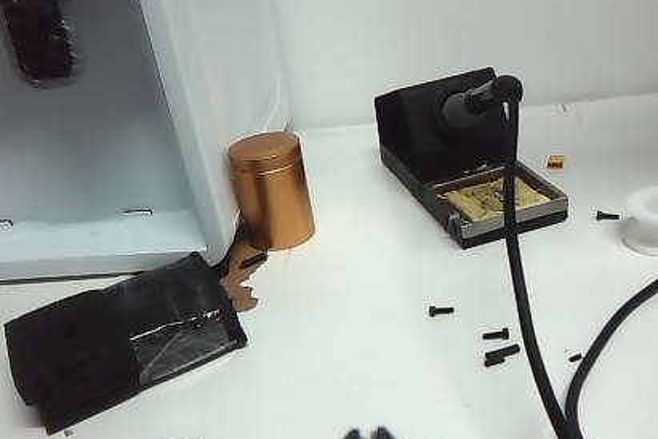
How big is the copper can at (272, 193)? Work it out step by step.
Real size ≈ 7.5 cm
Edges: (261, 133), (282, 248)
Apparent size = √((282 − 261)² + (248 − 133)²) = 117 px
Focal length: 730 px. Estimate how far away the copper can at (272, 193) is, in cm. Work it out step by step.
Depth = focal length × real size / apparent size = 730 × 7.5 / 117 = 46.8 cm
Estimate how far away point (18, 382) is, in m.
0.35
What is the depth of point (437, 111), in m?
0.49
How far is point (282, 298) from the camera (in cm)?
42.3
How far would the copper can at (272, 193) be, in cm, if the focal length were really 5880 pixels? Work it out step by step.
Depth = focal length × real size / apparent size = 5880 × 7.5 / 117 = 376.9 cm
